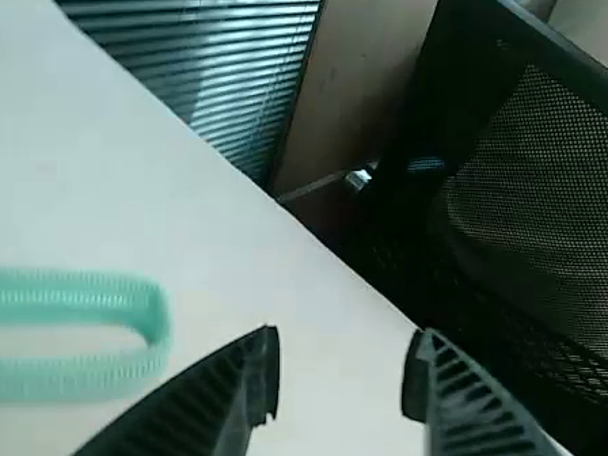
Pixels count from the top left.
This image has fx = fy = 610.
Is the gap between the camera and the spot at column 187, row 246 smaller than 910 millimetres? True or false?
true
how much further is the spot at column 101, row 212 than the spot at column 7, row 398 from the cam
[millimeters] Reply in plain English.
Around 134 millimetres, I think.
Depth to the spot at column 185, row 177, please. [millimeters] Reply in plain English.
About 544 millimetres.
